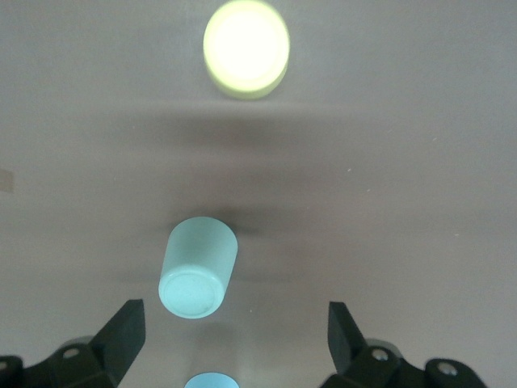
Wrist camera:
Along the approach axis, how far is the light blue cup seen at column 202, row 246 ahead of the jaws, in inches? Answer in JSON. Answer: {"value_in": 4.9}
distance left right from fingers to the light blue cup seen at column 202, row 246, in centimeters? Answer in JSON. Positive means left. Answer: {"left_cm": 4.1}
